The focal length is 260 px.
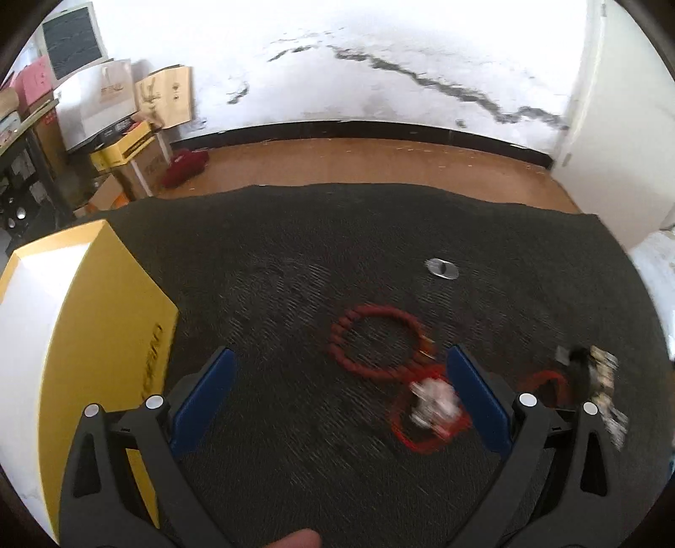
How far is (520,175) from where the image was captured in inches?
45.88

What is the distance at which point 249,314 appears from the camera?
19.2cm

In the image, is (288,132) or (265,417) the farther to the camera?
(288,132)

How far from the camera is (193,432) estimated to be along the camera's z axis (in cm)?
6.4

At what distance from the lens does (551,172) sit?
1.225 m

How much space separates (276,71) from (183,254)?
125.2 cm

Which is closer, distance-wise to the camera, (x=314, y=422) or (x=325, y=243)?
(x=314, y=422)

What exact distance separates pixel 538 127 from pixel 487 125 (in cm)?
40.6

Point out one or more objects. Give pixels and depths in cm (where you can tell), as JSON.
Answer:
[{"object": "red bead bracelet", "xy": [375, 342]}, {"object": "white charm", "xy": [434, 404], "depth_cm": 14.3}]

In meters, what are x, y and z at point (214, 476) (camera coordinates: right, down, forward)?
(-0.084, 0.137, 0.118)

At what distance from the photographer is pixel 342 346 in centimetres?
17.8

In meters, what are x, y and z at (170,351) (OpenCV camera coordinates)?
(-0.137, 0.064, 0.171)

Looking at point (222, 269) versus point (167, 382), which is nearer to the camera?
point (167, 382)

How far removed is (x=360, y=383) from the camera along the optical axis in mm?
162

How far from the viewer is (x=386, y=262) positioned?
221 millimetres

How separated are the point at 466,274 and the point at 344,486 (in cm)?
19.6

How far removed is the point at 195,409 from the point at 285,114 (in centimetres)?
144.9

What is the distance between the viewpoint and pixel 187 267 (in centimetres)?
22.0
